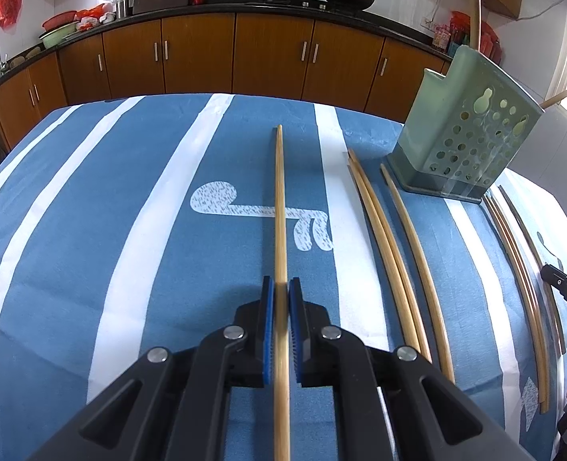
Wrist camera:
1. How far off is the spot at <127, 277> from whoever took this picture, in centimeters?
12.0 cm
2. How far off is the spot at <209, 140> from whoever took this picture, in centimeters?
21.1 cm
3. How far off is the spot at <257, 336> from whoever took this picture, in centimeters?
7.4 cm
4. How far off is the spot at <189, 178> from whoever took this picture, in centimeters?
17.7 cm
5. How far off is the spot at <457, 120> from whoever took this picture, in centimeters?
14.4 cm
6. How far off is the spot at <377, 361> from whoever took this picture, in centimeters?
6.8 cm
